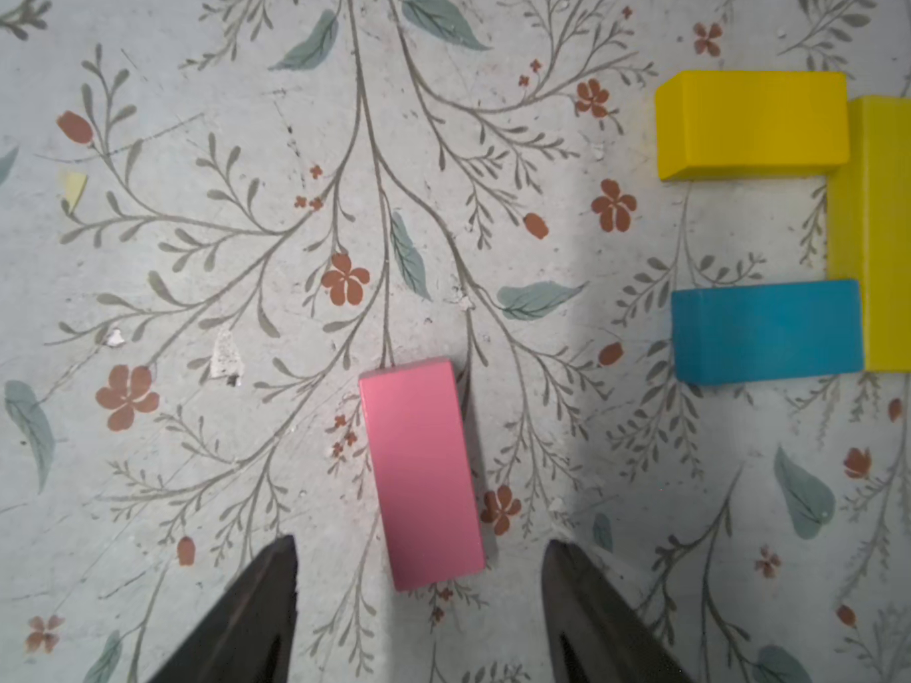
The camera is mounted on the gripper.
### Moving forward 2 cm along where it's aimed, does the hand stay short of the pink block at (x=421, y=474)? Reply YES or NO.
YES

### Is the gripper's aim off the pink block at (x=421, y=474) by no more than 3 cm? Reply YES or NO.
YES

